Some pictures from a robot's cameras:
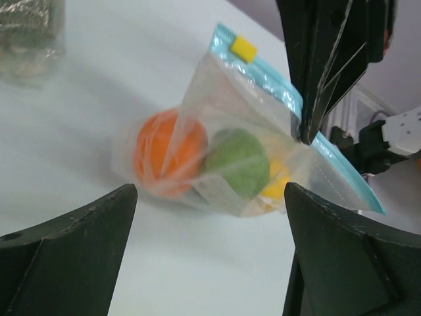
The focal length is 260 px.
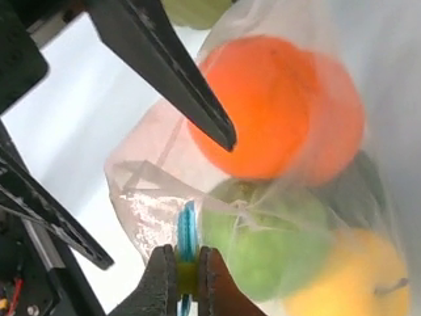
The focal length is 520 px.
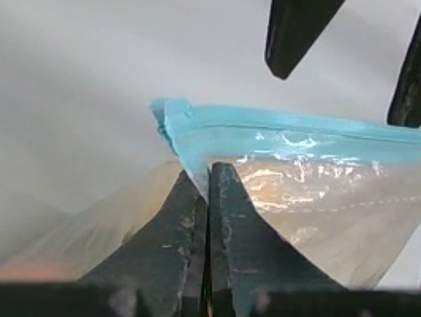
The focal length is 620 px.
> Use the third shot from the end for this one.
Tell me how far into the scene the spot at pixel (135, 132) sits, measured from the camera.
Approximately 42 cm
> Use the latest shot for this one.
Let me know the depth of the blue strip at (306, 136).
Approximately 19 cm
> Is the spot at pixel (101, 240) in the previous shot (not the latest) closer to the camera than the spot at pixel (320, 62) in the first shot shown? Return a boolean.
False
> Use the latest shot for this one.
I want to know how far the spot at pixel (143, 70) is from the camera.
Approximately 47 cm
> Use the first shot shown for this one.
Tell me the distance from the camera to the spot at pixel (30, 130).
Approximately 36 cm
